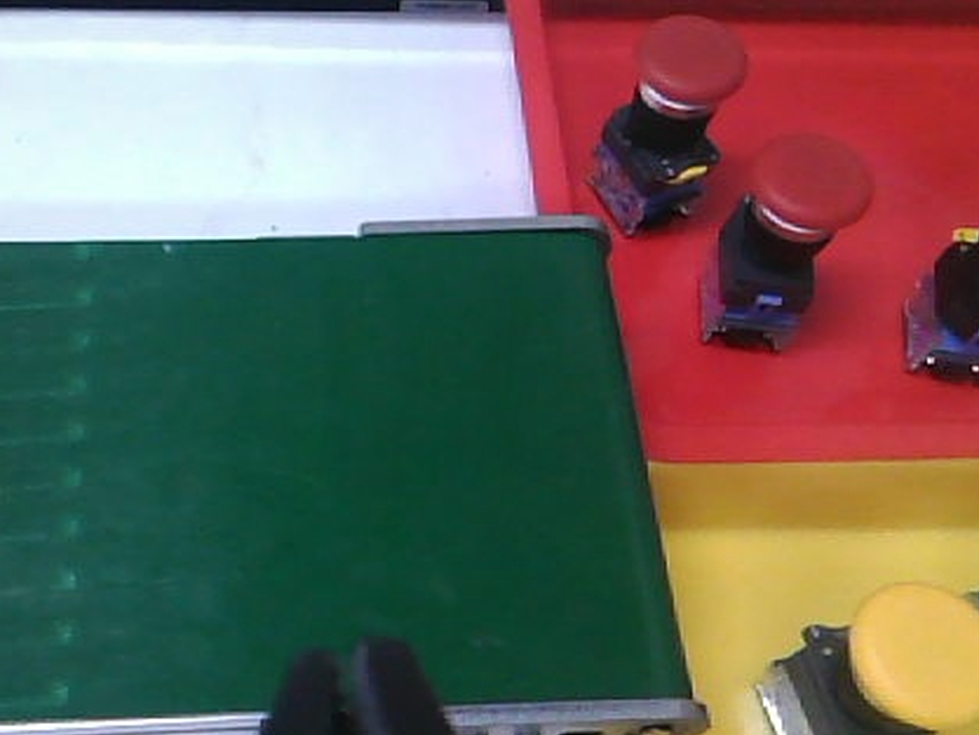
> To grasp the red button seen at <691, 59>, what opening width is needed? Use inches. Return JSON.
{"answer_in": 1.5}
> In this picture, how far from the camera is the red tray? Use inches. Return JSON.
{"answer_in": 19.8}
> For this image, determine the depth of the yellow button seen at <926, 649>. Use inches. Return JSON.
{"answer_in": 11.5}
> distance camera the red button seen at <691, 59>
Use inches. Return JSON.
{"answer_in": 15.4}
